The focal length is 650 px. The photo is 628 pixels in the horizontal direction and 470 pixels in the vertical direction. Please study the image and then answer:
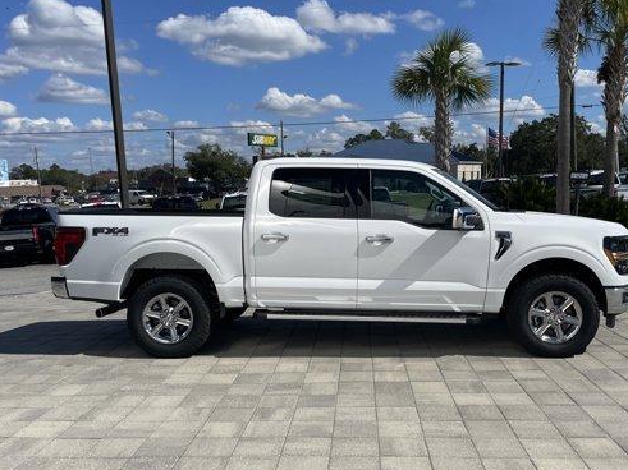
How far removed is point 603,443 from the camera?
13.8 feet

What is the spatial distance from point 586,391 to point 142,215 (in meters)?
4.50

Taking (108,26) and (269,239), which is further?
(108,26)

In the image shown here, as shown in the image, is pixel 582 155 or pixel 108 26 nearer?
pixel 108 26

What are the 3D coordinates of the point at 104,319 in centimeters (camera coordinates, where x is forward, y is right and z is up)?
(894, -286, -117)

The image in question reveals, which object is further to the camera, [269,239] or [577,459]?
[269,239]

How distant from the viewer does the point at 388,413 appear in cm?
490

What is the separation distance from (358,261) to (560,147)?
7.97m

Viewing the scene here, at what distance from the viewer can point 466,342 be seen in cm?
687

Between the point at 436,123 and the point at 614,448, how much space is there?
1834 centimetres

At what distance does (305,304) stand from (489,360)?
74.1 inches

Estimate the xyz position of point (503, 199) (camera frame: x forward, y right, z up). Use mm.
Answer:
(14665, 4331, 804)

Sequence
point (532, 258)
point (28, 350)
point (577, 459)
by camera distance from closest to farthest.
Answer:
point (577, 459) → point (532, 258) → point (28, 350)

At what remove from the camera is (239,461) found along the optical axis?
4.15 meters

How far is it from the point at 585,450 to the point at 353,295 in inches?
105

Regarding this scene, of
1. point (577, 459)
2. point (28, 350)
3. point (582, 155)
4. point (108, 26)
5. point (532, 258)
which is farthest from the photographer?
point (582, 155)

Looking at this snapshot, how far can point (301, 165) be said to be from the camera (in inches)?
255

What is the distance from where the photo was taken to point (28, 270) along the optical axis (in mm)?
17217

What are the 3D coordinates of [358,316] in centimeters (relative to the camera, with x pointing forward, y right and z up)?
(625, 44, -79)

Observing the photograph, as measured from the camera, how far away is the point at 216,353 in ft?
22.4

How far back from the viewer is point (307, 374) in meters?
5.94

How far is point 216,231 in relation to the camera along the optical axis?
642 cm

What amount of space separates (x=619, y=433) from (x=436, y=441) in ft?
4.24
